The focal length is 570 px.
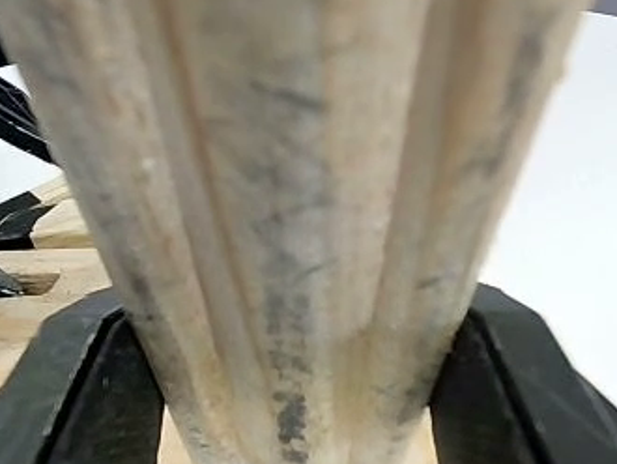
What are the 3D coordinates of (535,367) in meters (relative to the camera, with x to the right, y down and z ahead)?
(0.025, 0.015, 0.063)

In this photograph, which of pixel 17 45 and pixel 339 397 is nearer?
pixel 17 45

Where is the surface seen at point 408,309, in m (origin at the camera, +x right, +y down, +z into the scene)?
(0.012, 0.009, 0.066)

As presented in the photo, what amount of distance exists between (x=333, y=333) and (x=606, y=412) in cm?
3.0

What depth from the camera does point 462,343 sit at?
0.071 m

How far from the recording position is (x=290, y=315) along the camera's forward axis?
0.065 meters

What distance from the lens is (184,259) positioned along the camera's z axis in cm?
6.2

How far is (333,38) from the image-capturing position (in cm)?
4.8

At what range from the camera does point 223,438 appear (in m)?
0.086

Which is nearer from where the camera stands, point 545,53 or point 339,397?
point 545,53

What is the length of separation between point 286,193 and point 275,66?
1.2 cm

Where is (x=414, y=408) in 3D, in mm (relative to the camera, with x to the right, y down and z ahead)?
(15, 26, 81)

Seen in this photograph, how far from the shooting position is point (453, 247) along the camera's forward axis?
6.1cm

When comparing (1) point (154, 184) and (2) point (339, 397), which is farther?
(2) point (339, 397)

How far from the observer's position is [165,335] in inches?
2.73

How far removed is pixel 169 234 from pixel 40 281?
208 millimetres

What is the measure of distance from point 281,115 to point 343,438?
5.3cm

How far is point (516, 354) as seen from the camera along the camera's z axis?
64 millimetres

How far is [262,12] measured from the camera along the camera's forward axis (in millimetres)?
46

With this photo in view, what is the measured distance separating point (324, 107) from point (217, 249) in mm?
20
